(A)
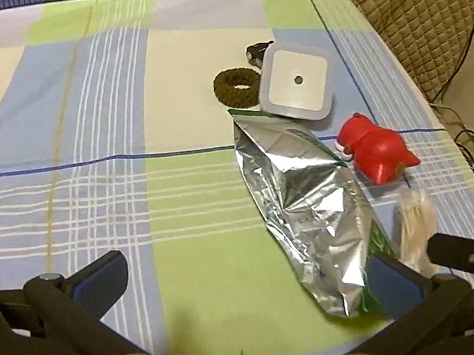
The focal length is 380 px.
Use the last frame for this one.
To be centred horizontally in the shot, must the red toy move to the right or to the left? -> left
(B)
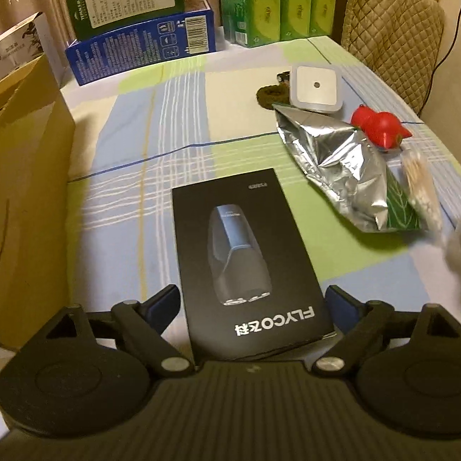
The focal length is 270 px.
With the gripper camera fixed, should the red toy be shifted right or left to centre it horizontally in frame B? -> left
